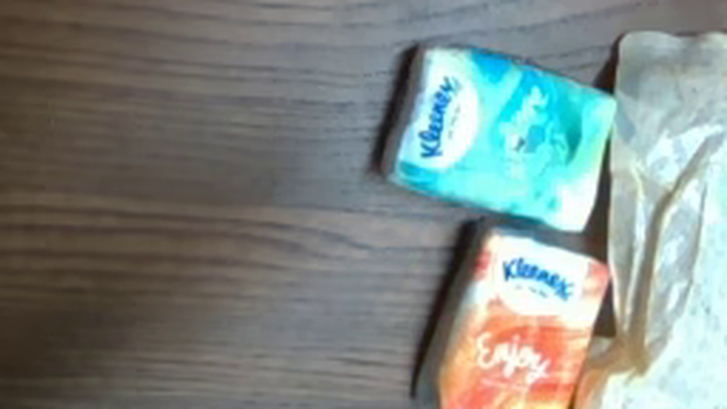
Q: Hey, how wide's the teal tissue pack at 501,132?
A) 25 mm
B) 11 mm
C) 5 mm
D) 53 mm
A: D) 53 mm
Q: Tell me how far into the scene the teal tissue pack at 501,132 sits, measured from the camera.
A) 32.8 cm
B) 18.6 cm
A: A) 32.8 cm
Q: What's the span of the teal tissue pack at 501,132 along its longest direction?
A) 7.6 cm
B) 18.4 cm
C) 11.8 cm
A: A) 7.6 cm
